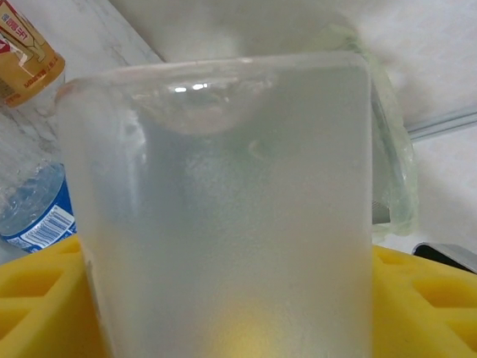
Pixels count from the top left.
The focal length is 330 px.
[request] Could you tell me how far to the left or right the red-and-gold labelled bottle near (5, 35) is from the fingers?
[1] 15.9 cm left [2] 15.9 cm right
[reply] [1] 15.9 cm left
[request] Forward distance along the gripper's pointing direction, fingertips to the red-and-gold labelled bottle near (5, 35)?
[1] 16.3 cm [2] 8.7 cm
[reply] [1] 16.3 cm
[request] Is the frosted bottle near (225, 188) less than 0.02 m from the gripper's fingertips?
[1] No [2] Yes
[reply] [1] No
